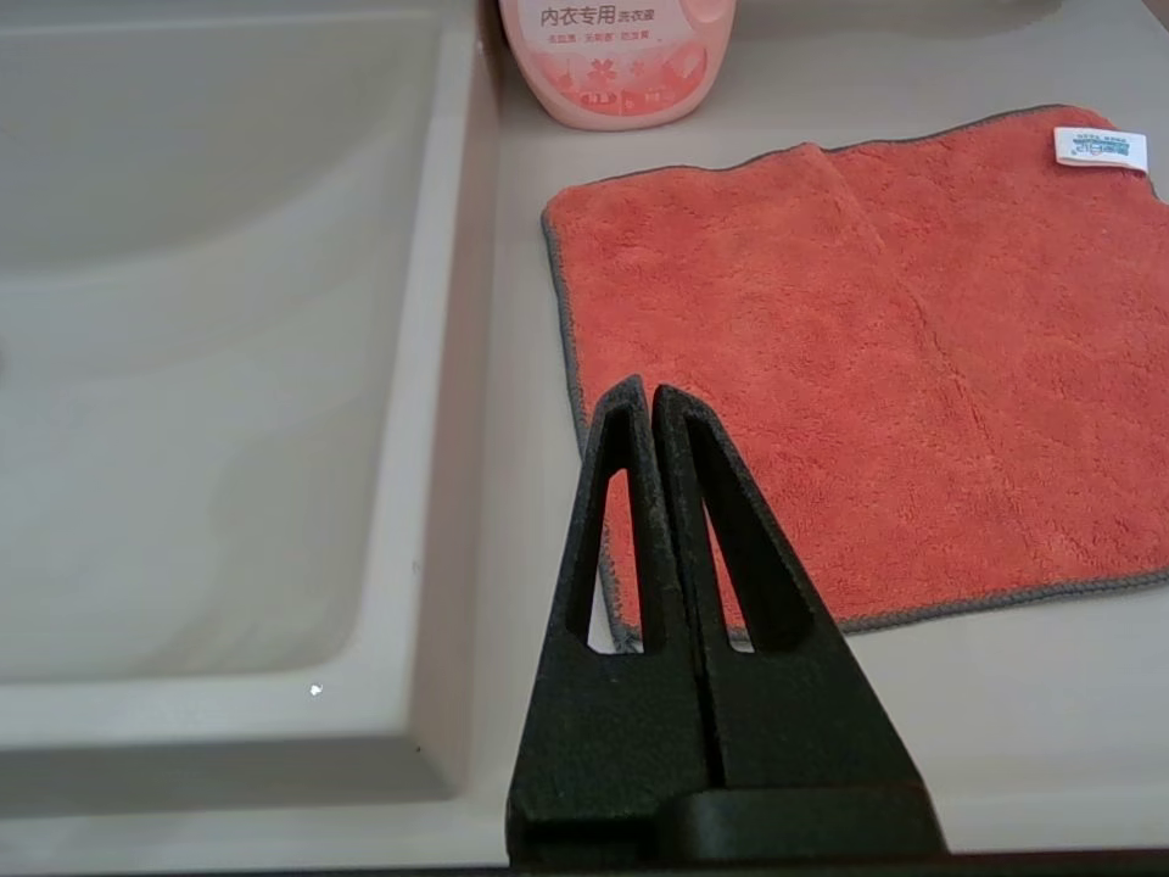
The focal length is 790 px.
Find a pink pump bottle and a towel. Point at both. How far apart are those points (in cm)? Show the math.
Pink pump bottle: pixel (620, 59), depth ≈ 34.1 cm
Towel: pixel (1036, 418), depth ≈ 28.0 cm
Difference across the image ≈ 21.7 cm
Depth difference = 34.1 - 28.0 = 6.1 cm
Straight-line distance = √(difference across the image² + depth difference²) = √(21.7² + 6.1²) = 22.5 cm
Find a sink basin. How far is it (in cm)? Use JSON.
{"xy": [154, 186], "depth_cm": 39.0}
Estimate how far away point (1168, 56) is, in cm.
39.6
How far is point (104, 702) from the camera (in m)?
0.193
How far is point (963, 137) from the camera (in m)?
0.355
